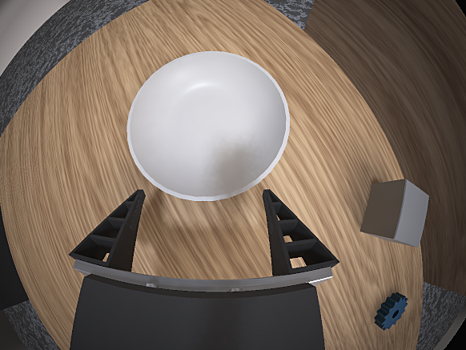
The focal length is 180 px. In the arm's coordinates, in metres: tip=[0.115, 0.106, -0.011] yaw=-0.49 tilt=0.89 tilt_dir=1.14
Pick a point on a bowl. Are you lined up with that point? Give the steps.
Bowl: at (208, 126)
Going straight down, the gripper lands at: (204, 193)
Offset right in the image ≈ 0.001 m
Offset up in the image ≈ 0.057 m
Image right, in the arm's axes = (cos(yaw), sin(yaw)) = (cos(-0.49), sin(-0.49)) = (0.882, -0.471)
Image up, in the arm's axes = (-sin(yaw), cos(yaw)) = (0.471, 0.882)
Move = offset right × image right + offset up × image up = 0.001 × (0.882, -0.471) + 0.057 × (0.471, 0.882) = (0.028, 0.050) m
New position = tip + move = (0.115, 0.106) + (0.028, 0.050) = (0.143, 0.156) m
Length of the move = √(0.028² + 0.050²) = 0.057 m
Lined up (within 0.02 m)? 0.057 ≥ 0.02, so no
